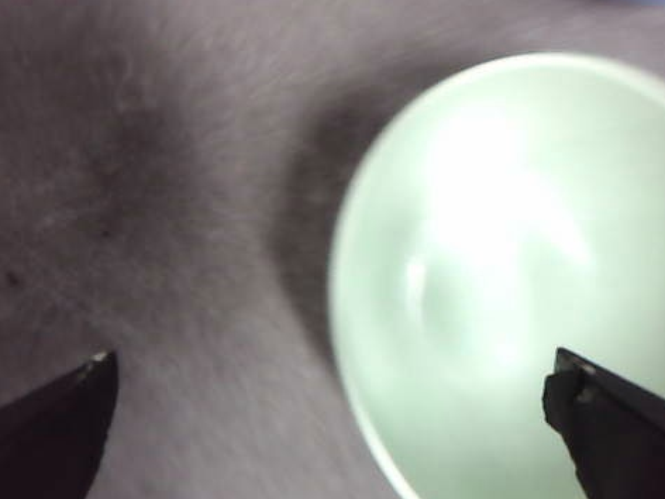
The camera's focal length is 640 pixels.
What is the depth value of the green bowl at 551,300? 212 mm.
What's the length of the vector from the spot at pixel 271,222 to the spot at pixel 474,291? About 70 mm.
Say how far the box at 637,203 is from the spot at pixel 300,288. I can't tell, because I don't see any box.
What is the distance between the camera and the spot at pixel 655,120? 190 mm.
